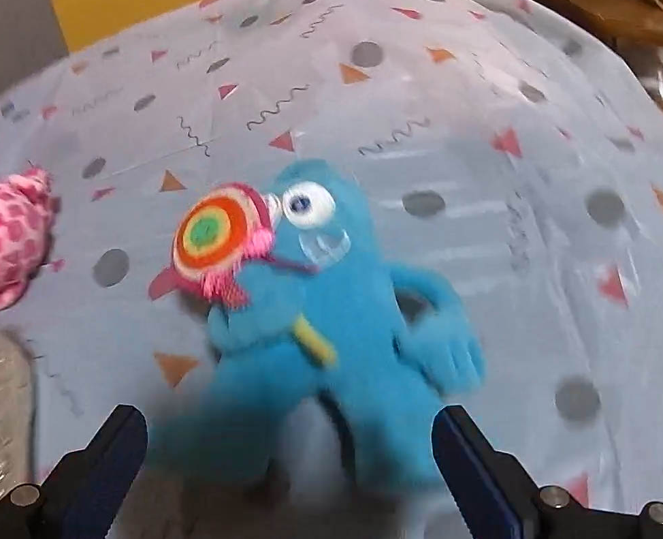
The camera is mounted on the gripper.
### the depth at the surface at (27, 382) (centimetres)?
21.8 centimetres

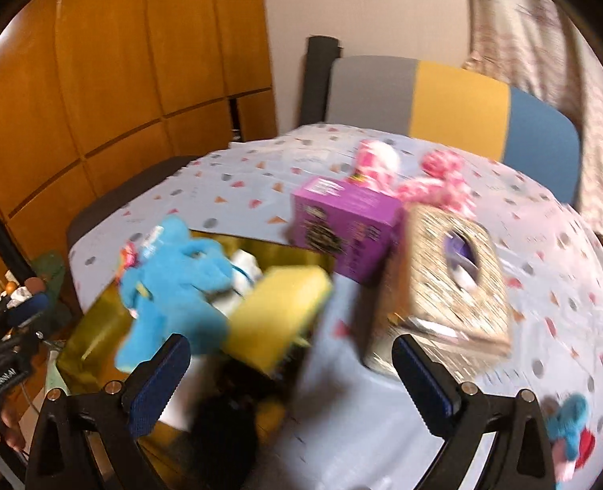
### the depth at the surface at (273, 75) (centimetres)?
125.4 centimetres

